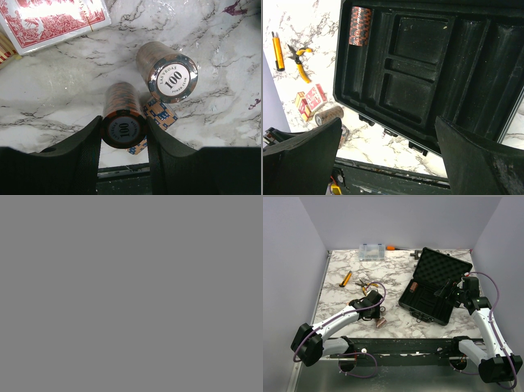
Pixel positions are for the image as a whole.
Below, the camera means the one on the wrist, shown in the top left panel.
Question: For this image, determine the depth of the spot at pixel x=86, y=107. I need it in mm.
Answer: 197 mm

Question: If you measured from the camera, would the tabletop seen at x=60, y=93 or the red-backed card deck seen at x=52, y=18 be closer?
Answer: the red-backed card deck

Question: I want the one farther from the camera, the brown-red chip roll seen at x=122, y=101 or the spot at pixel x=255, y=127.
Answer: the spot at pixel x=255, y=127

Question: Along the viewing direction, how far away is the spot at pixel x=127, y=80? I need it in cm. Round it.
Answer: 19 cm

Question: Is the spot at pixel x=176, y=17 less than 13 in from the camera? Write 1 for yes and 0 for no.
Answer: 1

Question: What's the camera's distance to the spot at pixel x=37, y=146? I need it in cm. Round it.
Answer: 21 cm

